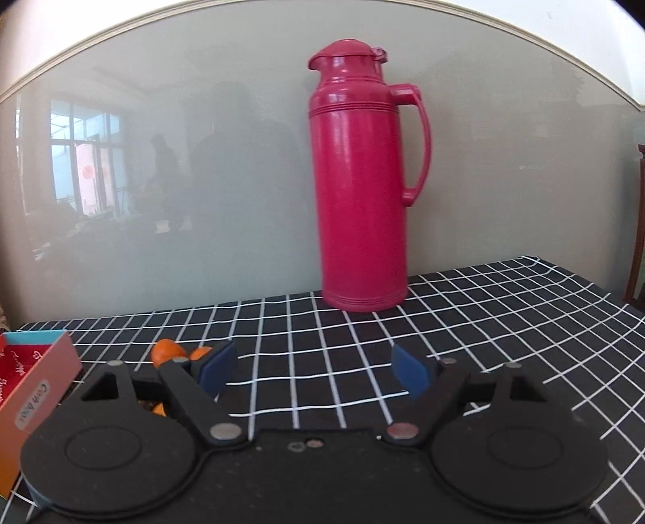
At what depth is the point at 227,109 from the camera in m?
0.419

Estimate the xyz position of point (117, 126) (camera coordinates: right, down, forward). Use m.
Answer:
(-0.348, -0.259, 0.395)

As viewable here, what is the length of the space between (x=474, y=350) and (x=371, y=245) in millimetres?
190

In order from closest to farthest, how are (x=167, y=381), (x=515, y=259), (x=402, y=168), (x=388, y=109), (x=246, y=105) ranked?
(x=167, y=381) → (x=388, y=109) → (x=402, y=168) → (x=246, y=105) → (x=515, y=259)

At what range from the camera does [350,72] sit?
1.085 feet

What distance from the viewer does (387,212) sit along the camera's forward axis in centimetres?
38.4

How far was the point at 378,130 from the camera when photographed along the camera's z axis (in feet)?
1.138

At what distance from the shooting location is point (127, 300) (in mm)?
492

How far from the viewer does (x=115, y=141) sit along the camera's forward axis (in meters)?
0.403

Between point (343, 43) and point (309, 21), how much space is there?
0.137 metres

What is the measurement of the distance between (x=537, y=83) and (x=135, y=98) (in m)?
0.845

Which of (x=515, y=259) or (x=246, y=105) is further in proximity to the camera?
(x=515, y=259)

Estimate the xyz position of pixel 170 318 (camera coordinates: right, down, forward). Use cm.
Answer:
(-23.1, 7.0, 43.6)

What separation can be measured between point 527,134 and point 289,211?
21.72 inches

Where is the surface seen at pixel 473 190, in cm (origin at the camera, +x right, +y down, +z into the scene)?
(30.5, -16.4, 51.0)

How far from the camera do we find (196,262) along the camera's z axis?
0.491 m

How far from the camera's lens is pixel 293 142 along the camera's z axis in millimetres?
451

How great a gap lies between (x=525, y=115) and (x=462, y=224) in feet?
1.028

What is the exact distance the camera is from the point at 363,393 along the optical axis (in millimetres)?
264

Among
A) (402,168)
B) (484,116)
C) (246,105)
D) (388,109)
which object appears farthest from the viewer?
(484,116)

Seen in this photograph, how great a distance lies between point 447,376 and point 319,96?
380 millimetres

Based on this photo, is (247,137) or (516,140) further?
(516,140)

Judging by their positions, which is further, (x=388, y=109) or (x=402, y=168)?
(x=402, y=168)
